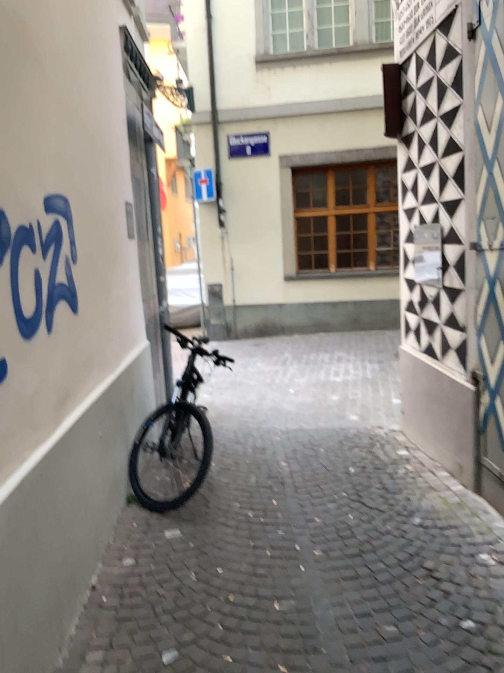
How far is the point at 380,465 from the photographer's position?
404 cm

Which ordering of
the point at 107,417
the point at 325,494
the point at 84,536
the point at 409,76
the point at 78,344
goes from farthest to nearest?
the point at 409,76 → the point at 325,494 → the point at 107,417 → the point at 78,344 → the point at 84,536

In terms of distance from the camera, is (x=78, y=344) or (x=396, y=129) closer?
(x=78, y=344)

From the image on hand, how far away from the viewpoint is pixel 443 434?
378 centimetres

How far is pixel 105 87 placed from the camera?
3.68 m

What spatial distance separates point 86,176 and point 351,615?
2.59m

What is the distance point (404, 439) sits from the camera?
4.52 metres

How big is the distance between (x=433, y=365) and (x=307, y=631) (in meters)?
2.18

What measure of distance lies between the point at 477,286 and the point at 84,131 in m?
2.36

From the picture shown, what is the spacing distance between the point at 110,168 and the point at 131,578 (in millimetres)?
2503

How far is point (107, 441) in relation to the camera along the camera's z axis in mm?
3152

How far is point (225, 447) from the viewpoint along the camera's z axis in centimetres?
458

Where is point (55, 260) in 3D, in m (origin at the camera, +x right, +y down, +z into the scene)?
(-0.88, -0.33, 2.51)

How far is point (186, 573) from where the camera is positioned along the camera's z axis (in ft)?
8.95

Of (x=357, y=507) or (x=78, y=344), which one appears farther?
(x=357, y=507)

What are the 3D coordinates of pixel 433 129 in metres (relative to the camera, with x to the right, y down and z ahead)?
(1.15, -1.31, 3.63)

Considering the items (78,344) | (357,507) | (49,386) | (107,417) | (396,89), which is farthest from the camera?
(396,89)

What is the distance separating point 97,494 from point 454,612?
1738 mm

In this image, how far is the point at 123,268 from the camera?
407 centimetres

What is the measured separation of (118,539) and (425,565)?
1.59 metres

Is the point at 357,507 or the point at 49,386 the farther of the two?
the point at 357,507

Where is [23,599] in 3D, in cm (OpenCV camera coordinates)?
(-74, 85, 183)

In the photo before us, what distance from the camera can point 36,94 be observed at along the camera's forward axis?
2.36 metres
